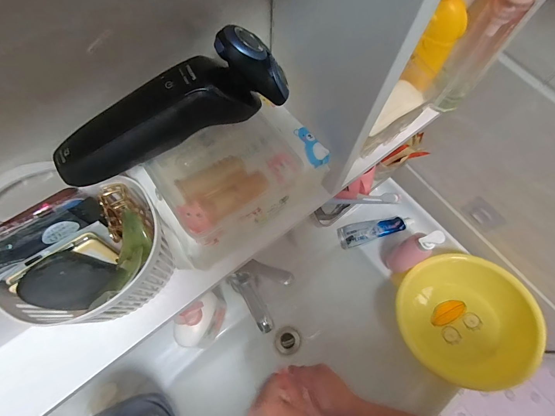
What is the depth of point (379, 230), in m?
0.681
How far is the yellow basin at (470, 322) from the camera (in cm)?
58.7
